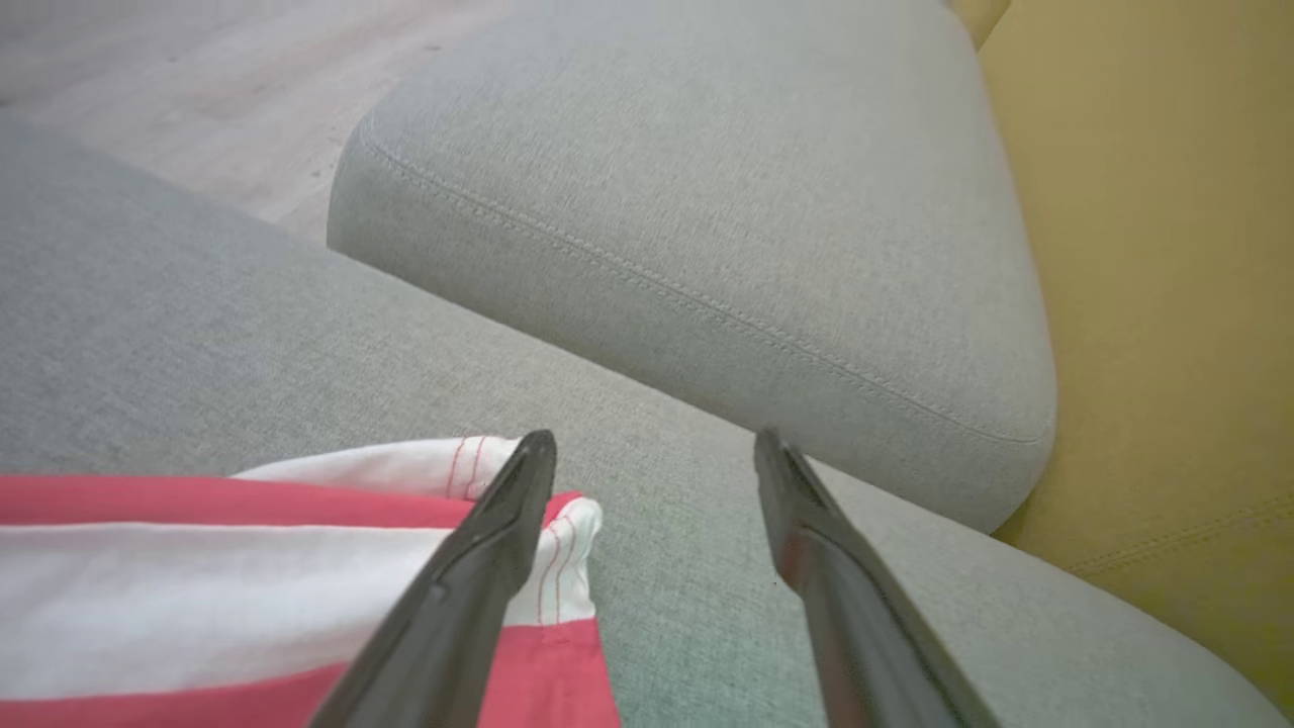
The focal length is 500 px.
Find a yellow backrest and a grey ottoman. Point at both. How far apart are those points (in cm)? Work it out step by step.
Yellow backrest: pixel (1162, 303), depth ≈ 35.0 cm
Grey ottoman: pixel (709, 202), depth ≈ 32.9 cm
Offset across the image ≈ 34.2 cm
Depth offset = 35.0 - 32.9 = 2.1 cm
Total distance = sqrt(offset across the image^2 + depth offset^2) = sqrt(34.2^2 + 2.1^2) = 34.3 cm
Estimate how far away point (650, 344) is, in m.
0.328
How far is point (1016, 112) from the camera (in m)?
0.694
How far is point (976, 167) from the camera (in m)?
0.488
